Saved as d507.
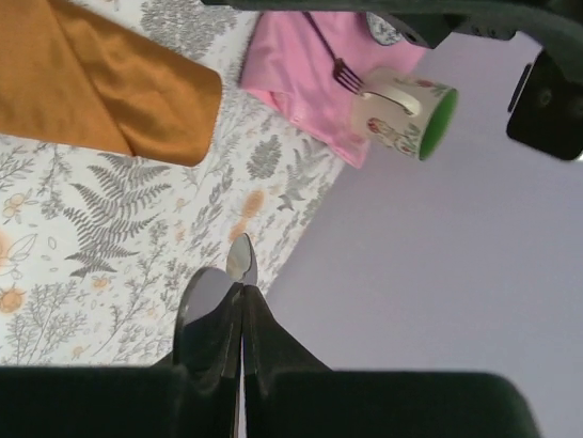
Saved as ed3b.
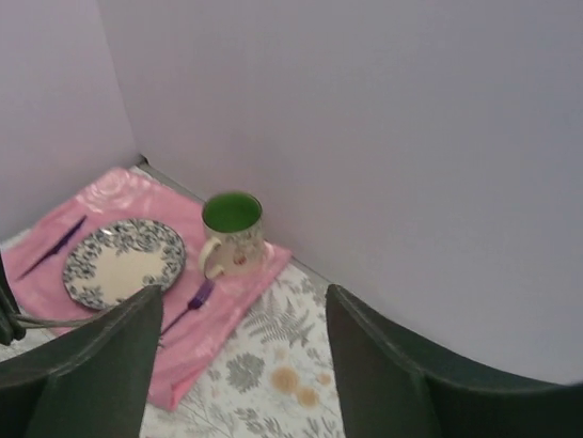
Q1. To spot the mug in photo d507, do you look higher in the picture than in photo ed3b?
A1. yes

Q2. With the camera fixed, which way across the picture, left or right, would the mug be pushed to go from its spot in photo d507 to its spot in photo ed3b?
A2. left

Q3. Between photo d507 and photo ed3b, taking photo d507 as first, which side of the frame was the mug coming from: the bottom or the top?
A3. the top

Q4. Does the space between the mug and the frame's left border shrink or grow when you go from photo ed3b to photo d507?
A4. grow

